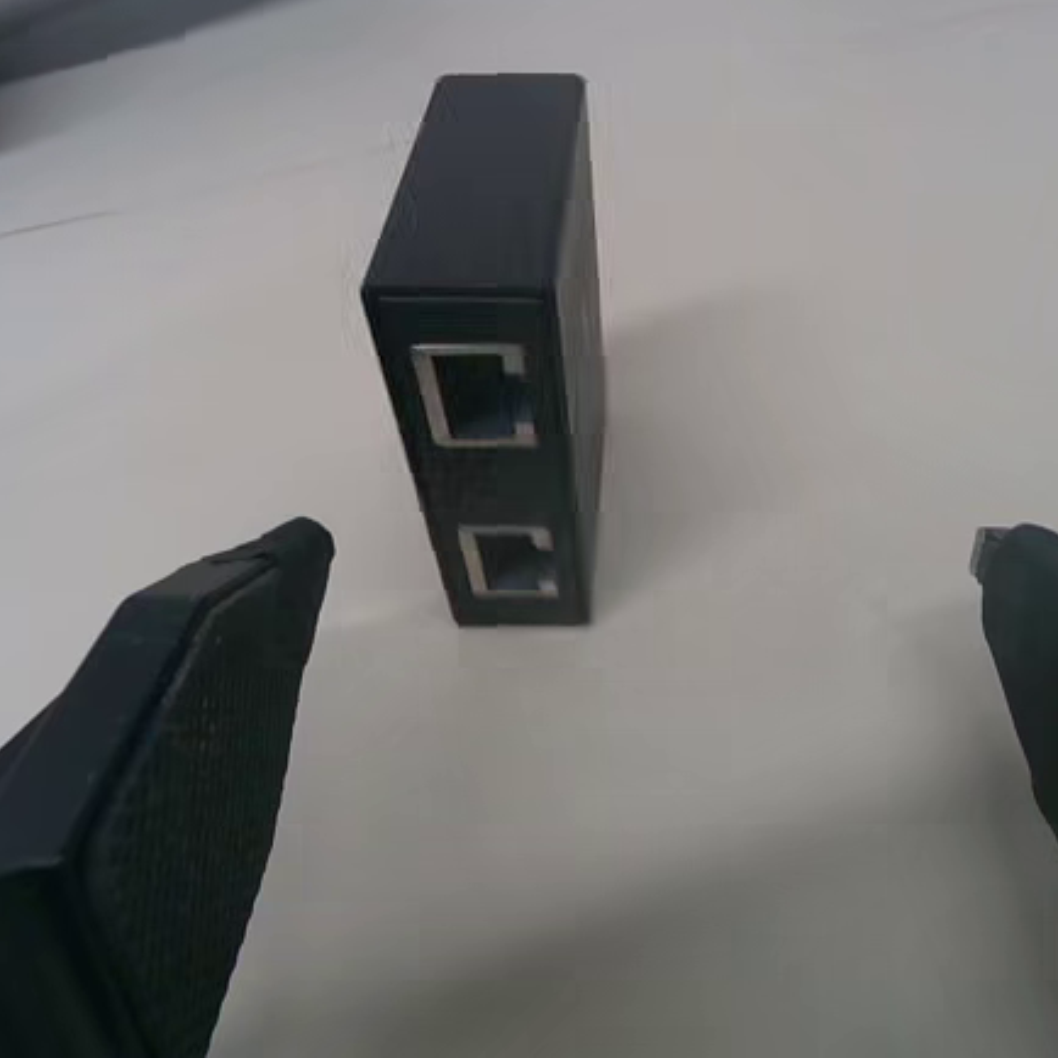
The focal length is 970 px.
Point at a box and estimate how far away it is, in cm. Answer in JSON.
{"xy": [503, 330], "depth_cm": 9.2}
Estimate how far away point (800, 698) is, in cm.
10.9
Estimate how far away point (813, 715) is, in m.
0.108
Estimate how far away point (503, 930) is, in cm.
9.1
